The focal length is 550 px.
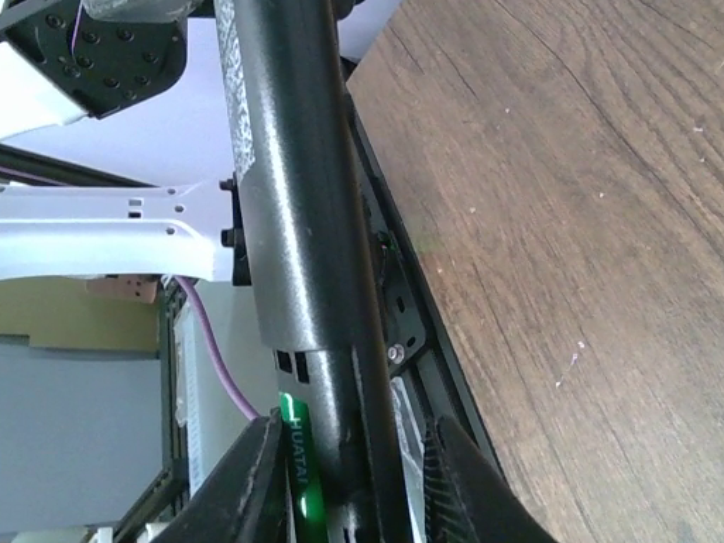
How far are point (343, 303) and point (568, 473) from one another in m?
0.292

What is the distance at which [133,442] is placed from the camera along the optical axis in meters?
3.146

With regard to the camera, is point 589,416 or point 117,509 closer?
point 589,416

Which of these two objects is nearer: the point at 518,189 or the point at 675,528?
the point at 675,528

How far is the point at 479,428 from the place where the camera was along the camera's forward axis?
14.95 inches

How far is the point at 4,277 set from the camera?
14.44 inches

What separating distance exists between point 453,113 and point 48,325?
320.2cm

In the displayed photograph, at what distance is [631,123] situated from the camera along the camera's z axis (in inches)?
12.85

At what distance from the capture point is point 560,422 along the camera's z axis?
33.0 centimetres

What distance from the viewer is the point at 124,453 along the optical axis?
309.7cm

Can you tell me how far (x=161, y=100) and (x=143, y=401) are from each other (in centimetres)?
299.5

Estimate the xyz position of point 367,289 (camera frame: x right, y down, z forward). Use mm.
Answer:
(1, 3, 84)

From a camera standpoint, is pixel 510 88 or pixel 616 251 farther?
pixel 510 88

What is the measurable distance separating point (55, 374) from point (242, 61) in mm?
3552

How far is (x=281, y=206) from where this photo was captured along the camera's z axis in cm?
8.1

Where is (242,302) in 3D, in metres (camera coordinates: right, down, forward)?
(-0.158, 0.041, 0.733)

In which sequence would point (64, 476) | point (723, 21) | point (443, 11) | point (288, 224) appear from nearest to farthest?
point (288, 224), point (723, 21), point (443, 11), point (64, 476)

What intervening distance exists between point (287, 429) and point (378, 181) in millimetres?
462

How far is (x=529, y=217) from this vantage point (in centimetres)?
37.7

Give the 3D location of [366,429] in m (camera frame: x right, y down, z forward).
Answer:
(0.001, 0.023, 0.082)

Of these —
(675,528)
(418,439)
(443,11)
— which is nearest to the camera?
(675,528)

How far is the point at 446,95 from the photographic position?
0.474 metres
